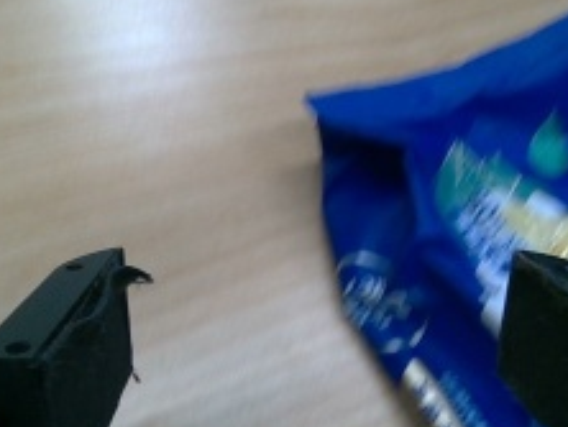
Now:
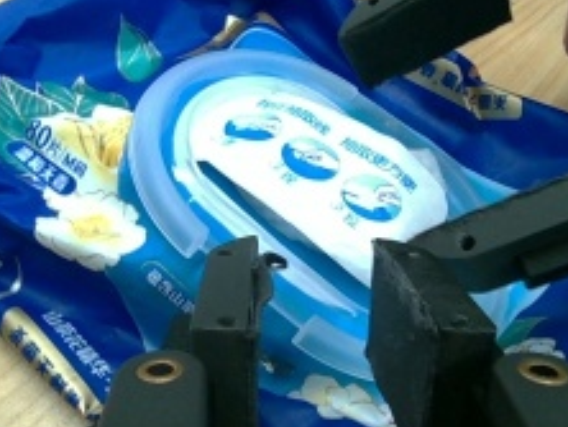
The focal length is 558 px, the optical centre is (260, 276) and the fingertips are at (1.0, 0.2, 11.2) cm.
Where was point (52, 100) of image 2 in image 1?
[492, 176]
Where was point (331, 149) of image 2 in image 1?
out of view
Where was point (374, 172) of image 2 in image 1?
out of view
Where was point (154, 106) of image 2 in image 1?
out of view
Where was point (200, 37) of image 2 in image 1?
out of view
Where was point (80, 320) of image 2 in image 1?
[475, 389]
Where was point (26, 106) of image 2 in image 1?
[469, 176]
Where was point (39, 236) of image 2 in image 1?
[484, 314]
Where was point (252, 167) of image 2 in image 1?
out of view
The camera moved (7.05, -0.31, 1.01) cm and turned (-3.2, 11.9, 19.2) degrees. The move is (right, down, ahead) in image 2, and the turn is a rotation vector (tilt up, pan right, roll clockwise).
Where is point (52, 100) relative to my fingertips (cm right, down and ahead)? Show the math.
Same point in image 1: (492, 176)
Lens distortion: small
Without the rotation = (492, 176) rotated by (3.2, -11.9, -19.2) degrees = (322, 101)
Parallax in x = 322 − 52 = 270 px
Pixels from centre = 322 − 260 = 62 px
Depth = (focal length × move right − pixels from centre × move ahead) ÷ parallax = (558 × 7.05 − 62 × 1.01) ÷ 270 = (3933.9 − 62.62) ÷ 270 = 3871.28 ÷ 270 = 14.3 cm
Right of the camera = (x − centre x) × depth ÷ focal length = (52 − 260) × 14.3 ÷ 558 = -5.3 cm
Down from the camera = (y − centre y) × depth ÷ focal length = (100 − 276) × 14.3 ÷ 558 = -4.5 cm
Offset = (right, down, depth) − fingertips = (-5.3, -4.5, 14.3) − (1.0, 0.2, 11.2) = (-6.3, -4.7, 3.1) cm
Is that point where the fingertips would close? no
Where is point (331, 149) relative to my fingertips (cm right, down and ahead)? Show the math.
Same point in image 1: out of view, so can't triangulate
Estimated depth ≈ 13.3 cm
Right of the camera = (x − centre x) × depth ÷ focal length = (331 − 260) × 13.3 ÷ 558 = 1.7 cm
Down from the camera = (y − centre y) × depth ÷ focal length = (149 − 276) × 13.3 ÷ 558 = -3.0 cm
Offset = (right, down, depth) − fingertips = (1.7, -3.0, 13.3) − (1.0, 0.2, 11.2) = (0.7, -3.2, 2.1) cm
Is that point where the fingertips would close? no
